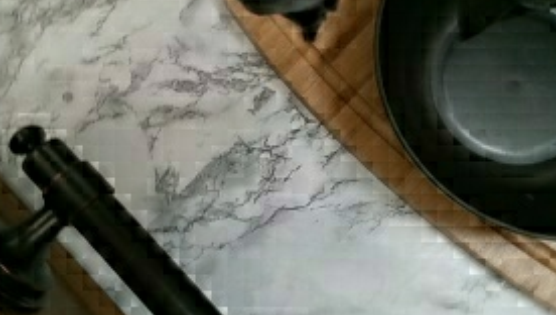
Question: If I'm looking through this camera, how far away is the point at x=266, y=53?
Answer: 349 millimetres

Question: Estimate the camera's range to the point at x=379, y=225.
Answer: 354 millimetres

Question: the point at x=252, y=101 further than 800 millimetres from cam
Reply YES or NO.
Answer: NO

